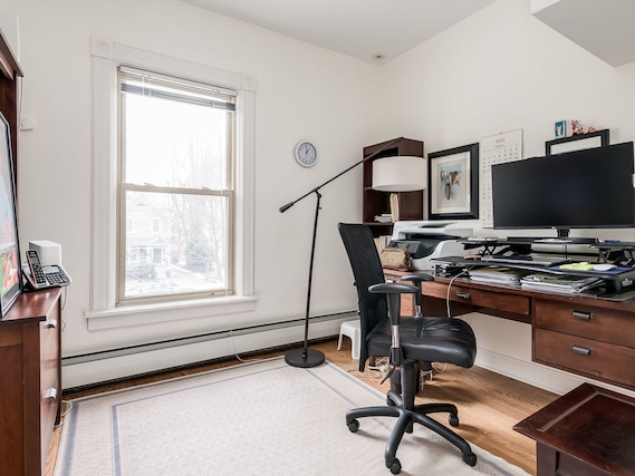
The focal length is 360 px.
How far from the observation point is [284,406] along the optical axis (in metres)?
2.08

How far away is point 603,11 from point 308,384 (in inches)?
96.9

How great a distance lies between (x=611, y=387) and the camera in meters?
2.05

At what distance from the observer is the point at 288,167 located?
121 inches

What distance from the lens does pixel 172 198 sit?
2.68 metres

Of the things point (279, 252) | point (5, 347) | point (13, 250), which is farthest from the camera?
point (279, 252)

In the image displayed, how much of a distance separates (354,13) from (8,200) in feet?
8.17

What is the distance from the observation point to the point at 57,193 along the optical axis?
2.22 m

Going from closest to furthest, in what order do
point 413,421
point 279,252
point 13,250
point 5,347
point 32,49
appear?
point 5,347 → point 13,250 → point 413,421 → point 32,49 → point 279,252

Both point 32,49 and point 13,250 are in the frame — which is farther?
point 32,49

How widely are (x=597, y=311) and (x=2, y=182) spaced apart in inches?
91.5

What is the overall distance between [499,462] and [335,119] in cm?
277

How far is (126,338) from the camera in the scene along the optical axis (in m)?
2.44

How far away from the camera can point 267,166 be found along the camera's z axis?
295 cm

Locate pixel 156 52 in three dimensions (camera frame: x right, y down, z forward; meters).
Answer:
(-1.10, -1.27, 2.51)

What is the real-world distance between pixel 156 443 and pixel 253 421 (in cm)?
47

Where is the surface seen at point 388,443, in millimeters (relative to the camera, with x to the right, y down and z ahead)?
(310, 893, 1578)

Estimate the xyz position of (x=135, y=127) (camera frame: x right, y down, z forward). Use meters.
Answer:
(-1.26, -0.77, 2.53)

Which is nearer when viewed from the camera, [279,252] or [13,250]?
[13,250]

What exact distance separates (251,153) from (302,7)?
1114mm

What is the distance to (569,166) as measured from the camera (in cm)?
186

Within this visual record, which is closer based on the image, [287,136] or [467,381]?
[467,381]

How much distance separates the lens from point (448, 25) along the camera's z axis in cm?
285
